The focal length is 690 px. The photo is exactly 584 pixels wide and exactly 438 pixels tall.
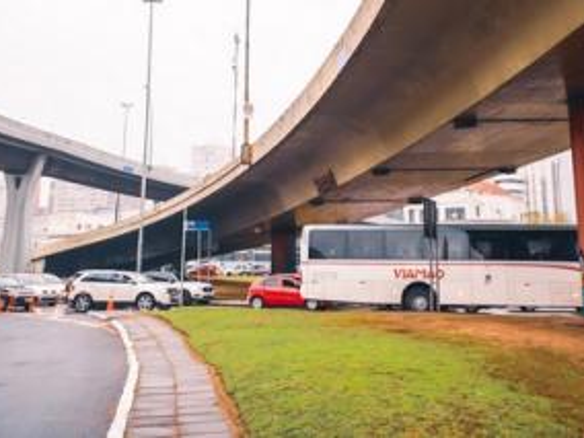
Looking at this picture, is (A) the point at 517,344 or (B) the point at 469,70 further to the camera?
(B) the point at 469,70

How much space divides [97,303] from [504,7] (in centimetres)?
2240

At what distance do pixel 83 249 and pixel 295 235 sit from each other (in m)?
24.8

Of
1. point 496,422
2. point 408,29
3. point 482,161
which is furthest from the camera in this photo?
point 482,161

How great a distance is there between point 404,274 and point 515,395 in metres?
15.5

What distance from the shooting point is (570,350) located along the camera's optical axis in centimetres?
1084

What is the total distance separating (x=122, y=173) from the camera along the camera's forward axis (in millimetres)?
58711

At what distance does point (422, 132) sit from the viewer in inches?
688

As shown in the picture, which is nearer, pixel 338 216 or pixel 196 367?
pixel 196 367

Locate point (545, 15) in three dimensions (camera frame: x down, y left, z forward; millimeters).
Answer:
(-3535, -4418, 11615)

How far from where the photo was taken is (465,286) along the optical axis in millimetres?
21898

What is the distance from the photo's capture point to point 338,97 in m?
18.1

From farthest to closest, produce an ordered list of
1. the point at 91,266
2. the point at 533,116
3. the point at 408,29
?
the point at 91,266, the point at 533,116, the point at 408,29

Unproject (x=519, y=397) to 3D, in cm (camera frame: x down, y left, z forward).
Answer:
(188, -239, 705)

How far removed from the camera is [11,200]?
165ft

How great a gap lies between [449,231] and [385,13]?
10866mm

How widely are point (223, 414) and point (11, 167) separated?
46.3 metres

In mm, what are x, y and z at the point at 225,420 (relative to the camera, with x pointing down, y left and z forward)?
(2047, 661, 7090)

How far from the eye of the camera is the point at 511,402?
6833 millimetres

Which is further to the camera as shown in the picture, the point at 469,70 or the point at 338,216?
the point at 338,216

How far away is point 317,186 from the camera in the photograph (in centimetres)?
2726

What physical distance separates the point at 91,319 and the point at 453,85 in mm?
13780

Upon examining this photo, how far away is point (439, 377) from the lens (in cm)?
809
